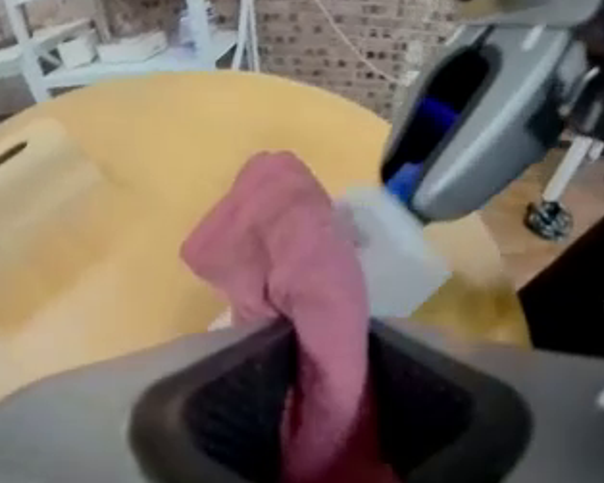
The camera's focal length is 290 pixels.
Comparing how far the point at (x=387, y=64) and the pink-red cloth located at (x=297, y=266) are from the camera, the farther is the point at (x=387, y=64).
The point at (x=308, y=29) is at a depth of 1127 mm.
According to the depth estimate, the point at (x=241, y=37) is 1041 mm from the camera.
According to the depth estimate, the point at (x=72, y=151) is 260 mm from the camera.
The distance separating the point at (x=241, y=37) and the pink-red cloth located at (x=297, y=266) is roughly 1319 mm.
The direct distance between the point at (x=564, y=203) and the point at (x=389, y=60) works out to 1230 mm.
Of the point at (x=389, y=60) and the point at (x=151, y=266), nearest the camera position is the point at (x=151, y=266).
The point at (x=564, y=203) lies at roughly 1234 mm from the camera.
